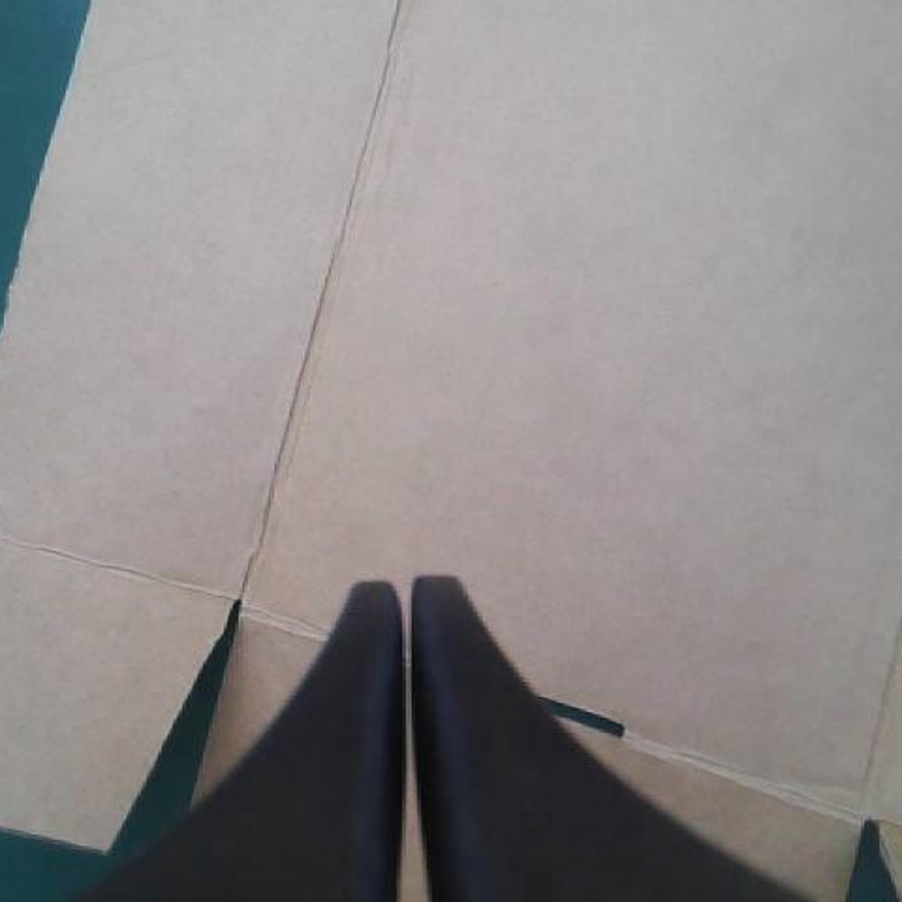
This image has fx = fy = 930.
**Question:** Operator check: the board seen at (609, 337) left or right of TCP?
**Answer:** Right

**Question:** How far ahead of the fingertips is the board seen at (609, 337), measured along the gripper's pointing direction?
**Answer:** 15.6 centimeters

